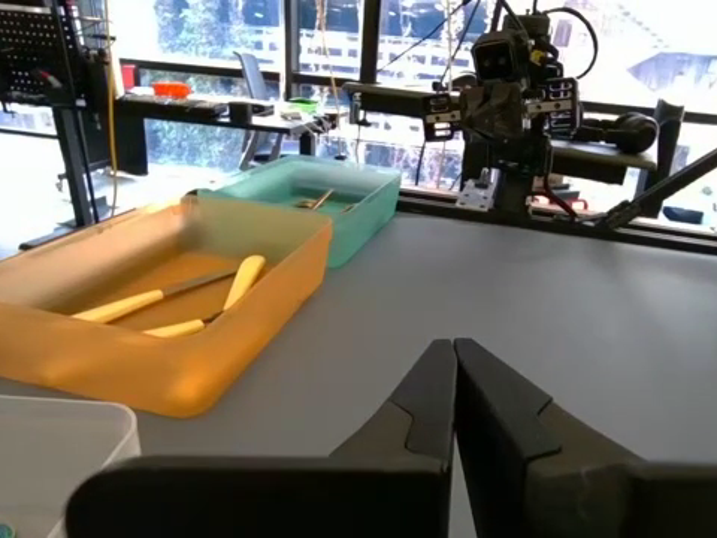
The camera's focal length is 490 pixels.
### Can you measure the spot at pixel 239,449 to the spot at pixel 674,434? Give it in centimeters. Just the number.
29.3

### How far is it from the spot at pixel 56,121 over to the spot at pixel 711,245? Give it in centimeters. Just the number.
290.0

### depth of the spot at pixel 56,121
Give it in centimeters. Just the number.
259.1

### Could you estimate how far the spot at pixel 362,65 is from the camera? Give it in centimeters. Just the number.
129.0

